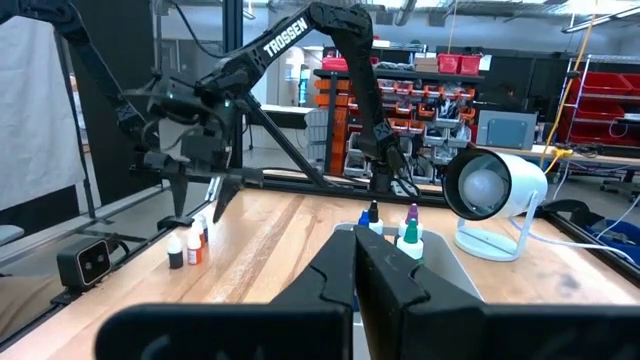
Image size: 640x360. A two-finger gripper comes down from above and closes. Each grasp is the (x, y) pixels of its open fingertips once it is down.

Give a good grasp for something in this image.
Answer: [[162, 255], [188, 265]]

